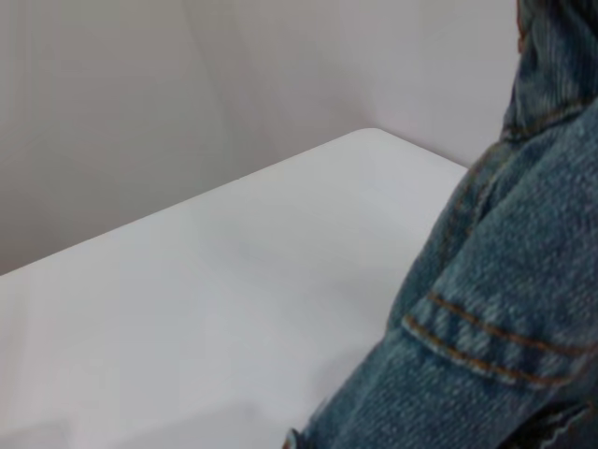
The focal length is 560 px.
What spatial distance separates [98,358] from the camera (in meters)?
0.457

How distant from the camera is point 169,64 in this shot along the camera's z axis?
83.5cm

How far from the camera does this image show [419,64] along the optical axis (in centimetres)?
58.7

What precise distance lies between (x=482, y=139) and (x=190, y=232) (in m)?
0.315

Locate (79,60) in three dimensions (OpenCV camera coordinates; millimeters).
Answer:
(-307, -226, 777)

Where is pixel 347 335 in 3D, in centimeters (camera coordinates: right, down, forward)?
(3.0, 7.9, 40.8)

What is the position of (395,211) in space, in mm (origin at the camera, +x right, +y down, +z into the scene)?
(87, -14, 543)

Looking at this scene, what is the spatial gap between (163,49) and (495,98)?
1.669ft

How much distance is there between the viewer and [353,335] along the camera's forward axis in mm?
406

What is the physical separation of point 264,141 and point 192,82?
0.158 m

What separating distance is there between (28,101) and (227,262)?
42.9cm

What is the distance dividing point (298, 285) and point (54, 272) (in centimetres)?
29.0

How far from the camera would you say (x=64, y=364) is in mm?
462

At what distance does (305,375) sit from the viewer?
15.11 inches

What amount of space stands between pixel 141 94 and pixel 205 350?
520mm

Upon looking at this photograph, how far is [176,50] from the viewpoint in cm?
83.1

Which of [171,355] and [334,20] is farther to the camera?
[334,20]

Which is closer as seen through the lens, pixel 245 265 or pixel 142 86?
pixel 245 265

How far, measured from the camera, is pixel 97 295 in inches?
21.39

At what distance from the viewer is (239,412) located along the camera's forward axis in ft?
1.213
